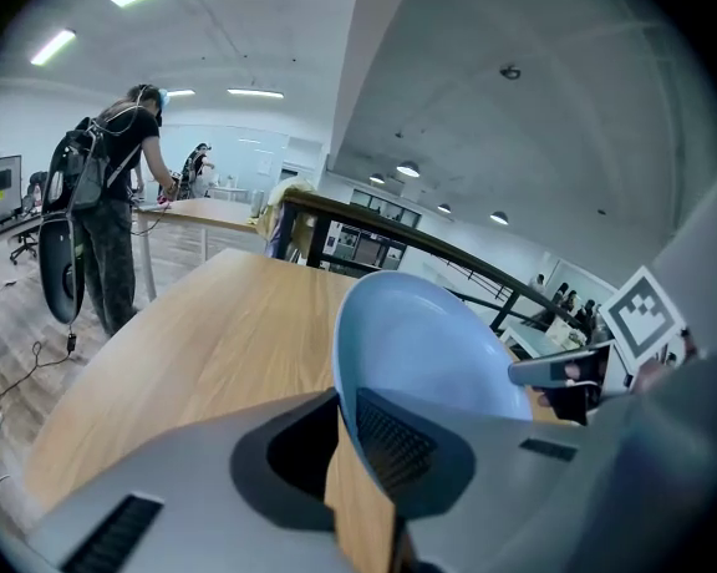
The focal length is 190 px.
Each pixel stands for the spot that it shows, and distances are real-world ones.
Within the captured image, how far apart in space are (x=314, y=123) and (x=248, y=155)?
170.3cm

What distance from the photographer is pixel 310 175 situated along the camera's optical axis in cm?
448.6

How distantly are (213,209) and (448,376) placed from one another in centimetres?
156.9

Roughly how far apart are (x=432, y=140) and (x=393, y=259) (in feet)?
15.821

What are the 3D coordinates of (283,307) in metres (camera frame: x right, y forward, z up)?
(-0.178, 0.419, -0.048)

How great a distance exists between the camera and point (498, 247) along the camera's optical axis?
5252mm

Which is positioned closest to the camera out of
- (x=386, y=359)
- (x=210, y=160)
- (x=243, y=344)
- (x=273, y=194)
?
(x=386, y=359)

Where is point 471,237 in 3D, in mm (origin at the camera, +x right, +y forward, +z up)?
(4065, 6231, 1796)

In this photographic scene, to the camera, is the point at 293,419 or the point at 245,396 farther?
the point at 245,396

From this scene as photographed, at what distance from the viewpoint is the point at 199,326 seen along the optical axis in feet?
0.881

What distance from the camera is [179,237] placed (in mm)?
2140

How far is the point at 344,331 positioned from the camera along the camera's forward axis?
0.461 feet

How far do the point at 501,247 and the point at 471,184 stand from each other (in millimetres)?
2104

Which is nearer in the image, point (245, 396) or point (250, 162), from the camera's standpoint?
point (245, 396)

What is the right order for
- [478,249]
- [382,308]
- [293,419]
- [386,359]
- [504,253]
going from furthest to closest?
[478,249], [504,253], [382,308], [386,359], [293,419]

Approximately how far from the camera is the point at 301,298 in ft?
1.591

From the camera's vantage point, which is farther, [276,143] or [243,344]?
[276,143]

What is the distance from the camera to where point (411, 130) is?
11.257ft

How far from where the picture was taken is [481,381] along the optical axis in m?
0.177

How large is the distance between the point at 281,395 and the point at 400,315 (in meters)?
0.201

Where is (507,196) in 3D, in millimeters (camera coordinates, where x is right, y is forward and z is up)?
(4236, 4377, 2589)

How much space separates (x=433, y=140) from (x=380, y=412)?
509.9 centimetres

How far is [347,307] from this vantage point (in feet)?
0.490
